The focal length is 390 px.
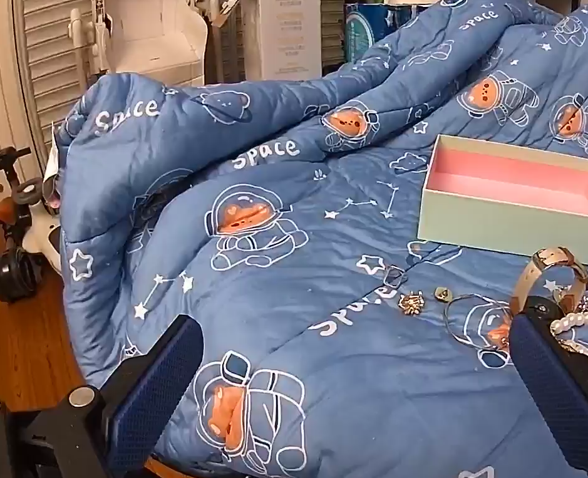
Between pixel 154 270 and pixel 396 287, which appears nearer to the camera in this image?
pixel 396 287

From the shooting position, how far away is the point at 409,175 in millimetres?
425

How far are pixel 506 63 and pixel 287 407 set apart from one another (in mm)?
512

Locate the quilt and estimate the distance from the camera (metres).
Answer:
(295, 285), 0.271 metres

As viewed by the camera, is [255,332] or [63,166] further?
[63,166]

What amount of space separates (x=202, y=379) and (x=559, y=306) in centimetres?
26.1

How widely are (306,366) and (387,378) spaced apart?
0.05 m

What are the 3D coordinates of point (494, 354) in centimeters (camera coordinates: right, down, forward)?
(12.2, 7.5, 20.9)

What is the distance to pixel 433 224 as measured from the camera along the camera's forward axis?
1.018 ft

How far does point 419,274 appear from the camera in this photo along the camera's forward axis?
0.28m

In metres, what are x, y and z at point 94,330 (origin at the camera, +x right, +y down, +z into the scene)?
(-0.189, 0.087, 0.318)

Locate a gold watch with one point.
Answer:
(555, 269)

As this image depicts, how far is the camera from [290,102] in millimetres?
422

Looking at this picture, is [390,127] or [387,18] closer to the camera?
[390,127]

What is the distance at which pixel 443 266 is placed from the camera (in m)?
0.29

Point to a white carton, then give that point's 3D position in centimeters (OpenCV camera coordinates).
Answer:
[289,14], at (-2.1, -40.2, 61.2)

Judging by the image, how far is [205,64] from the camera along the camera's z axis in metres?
1.20

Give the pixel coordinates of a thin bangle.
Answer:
(468, 316)

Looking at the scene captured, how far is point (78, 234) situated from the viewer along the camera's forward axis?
1.020 feet

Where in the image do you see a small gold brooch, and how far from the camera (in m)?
(411,304), 0.255 m

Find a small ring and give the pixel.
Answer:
(443,294)

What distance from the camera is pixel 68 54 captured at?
3.536 feet

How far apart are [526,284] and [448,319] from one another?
0.06 metres
